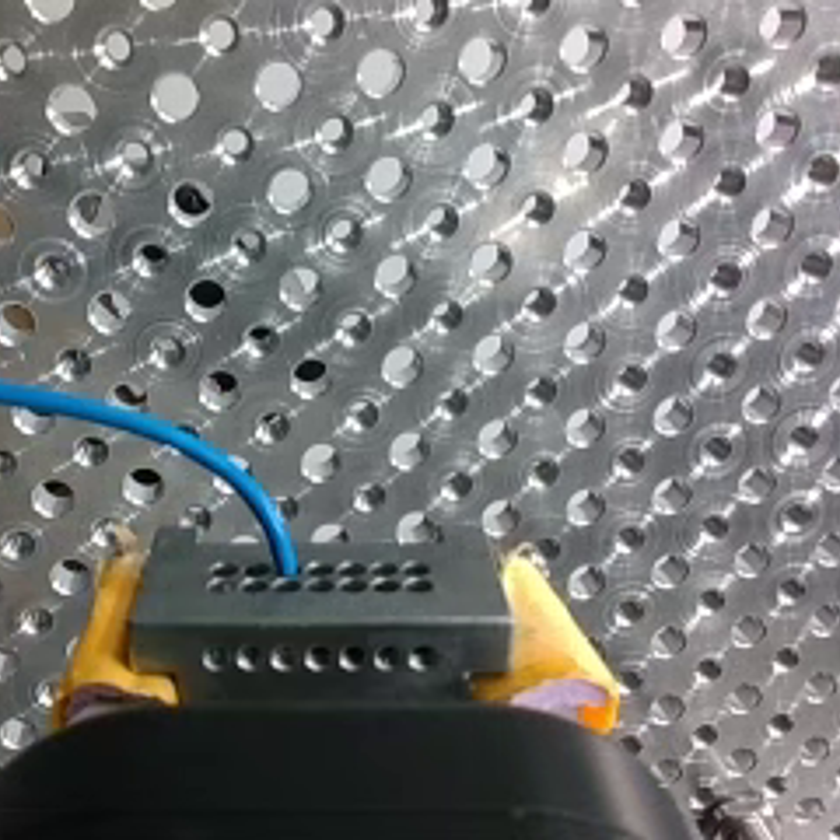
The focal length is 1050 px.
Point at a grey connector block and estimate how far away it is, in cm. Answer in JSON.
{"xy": [365, 631], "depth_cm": 11.2}
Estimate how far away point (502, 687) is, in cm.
11.3
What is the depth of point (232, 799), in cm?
7.7
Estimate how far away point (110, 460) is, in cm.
23.1
